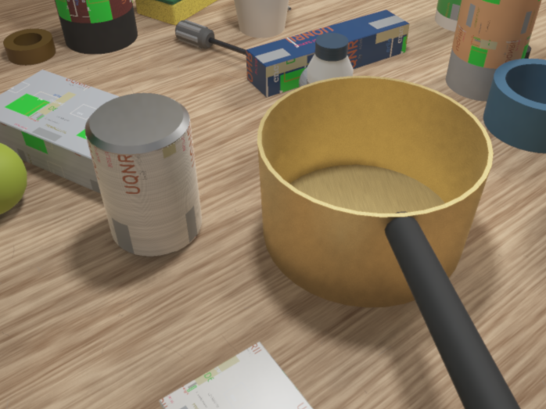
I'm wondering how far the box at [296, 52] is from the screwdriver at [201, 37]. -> The distance of the screwdriver at [201, 37] from the box at [296, 52] is about 0.133 m.
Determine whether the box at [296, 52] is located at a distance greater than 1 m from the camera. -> no
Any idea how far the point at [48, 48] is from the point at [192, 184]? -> Measured point to point, the point at [48, 48] and the point at [192, 184] are 0.360 m apart.
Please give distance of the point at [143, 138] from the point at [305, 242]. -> Straight-line distance, the point at [143, 138] to the point at [305, 242]: 0.132 m.
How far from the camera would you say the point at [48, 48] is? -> Judging by eye, the point at [48, 48] is 0.708 m from the camera.
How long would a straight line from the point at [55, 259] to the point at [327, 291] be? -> As the crow flies, the point at [55, 259] to the point at [327, 291] is 0.216 m.
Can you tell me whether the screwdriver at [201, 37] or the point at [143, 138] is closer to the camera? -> Of the point at [143, 138] and the screwdriver at [201, 37], the one nearer the lens is the point at [143, 138].
